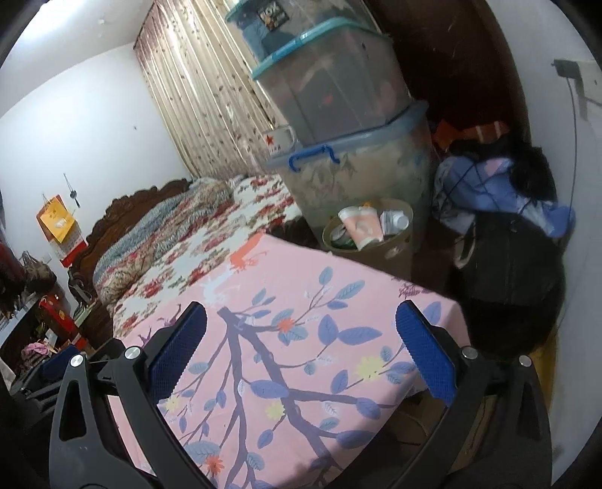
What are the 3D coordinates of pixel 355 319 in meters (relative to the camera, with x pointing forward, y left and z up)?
(0.292, -0.073, -0.103)

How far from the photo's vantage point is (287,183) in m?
0.749

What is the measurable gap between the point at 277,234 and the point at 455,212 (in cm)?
63.0

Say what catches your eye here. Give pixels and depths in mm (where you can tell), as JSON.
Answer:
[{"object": "small white bottle", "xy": [393, 221], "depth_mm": 432}, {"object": "dark bag", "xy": [508, 256]}, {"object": "pink paper cup", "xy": [363, 227], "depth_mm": 442}, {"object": "round tan waste bin", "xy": [398, 250], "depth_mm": 446}]

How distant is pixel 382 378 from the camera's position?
203mm

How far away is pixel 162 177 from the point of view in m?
2.249

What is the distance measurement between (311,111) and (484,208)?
61.8 centimetres

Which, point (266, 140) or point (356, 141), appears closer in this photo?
point (356, 141)

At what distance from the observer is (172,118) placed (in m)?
2.007

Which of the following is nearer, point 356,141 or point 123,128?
point 356,141

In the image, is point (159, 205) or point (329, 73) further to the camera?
point (159, 205)

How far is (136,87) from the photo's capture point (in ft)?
5.870

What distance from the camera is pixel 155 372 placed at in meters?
0.063

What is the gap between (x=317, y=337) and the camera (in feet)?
0.959

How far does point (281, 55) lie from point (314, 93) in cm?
14.9

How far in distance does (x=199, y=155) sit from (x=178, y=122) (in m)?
0.496

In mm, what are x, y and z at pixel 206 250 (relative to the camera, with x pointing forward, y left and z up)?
(1072, 460, -43)

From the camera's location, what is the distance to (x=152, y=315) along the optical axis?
575mm
